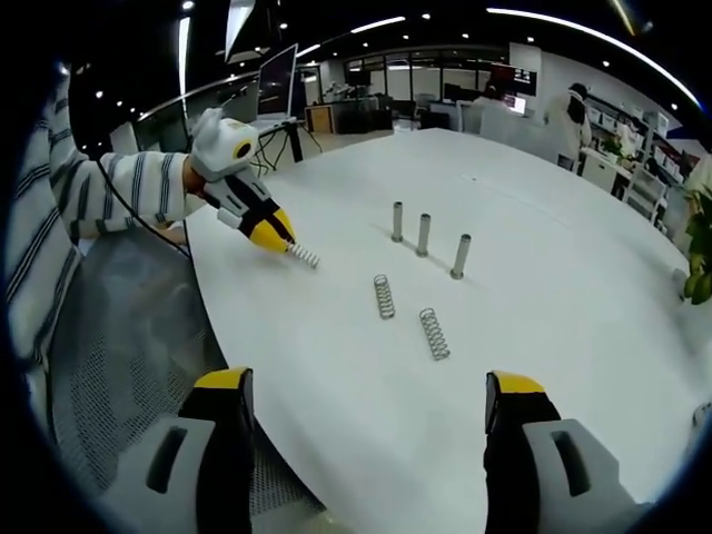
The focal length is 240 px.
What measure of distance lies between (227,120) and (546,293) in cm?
44.8

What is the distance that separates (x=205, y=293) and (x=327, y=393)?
0.765 feet

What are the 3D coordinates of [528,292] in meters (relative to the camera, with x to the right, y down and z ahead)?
(0.206, 0.026, 0.245)

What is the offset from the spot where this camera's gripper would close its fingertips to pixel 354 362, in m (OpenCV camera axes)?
(-0.014, 0.021, 0.080)

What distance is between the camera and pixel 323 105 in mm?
4099

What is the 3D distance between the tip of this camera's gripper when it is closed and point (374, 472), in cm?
9.2

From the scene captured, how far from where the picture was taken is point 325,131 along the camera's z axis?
14.480 feet

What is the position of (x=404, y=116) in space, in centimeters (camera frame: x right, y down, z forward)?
(83.9, -335.8, 424.9)

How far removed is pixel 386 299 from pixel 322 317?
7.2cm

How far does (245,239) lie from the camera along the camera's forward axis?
0.370 meters

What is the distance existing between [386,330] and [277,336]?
114mm

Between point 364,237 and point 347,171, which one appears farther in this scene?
point 347,171

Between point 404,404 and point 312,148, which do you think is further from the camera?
point 312,148

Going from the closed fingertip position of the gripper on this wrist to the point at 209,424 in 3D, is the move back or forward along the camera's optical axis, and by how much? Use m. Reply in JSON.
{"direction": "back", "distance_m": 0.069}

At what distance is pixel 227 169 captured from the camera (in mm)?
229

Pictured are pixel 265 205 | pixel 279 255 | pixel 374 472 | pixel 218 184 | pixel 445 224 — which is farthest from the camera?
pixel 445 224

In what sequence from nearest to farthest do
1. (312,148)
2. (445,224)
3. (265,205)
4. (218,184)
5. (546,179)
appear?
1. (218,184)
2. (265,205)
3. (445,224)
4. (546,179)
5. (312,148)

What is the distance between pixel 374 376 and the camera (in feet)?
0.637

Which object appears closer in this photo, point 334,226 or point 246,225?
point 246,225

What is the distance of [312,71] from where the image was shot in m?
4.010

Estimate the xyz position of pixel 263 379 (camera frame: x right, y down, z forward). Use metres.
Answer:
(-0.098, 0.104, 0.194)

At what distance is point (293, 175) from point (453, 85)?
196.04 inches

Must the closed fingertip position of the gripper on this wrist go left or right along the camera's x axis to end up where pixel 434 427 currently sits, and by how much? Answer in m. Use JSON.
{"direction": "right", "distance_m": 0.052}

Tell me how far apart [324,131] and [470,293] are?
5275 mm

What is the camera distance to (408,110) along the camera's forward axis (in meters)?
4.162

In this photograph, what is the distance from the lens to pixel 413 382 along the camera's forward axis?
18.7 cm

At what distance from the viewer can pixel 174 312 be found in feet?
0.769
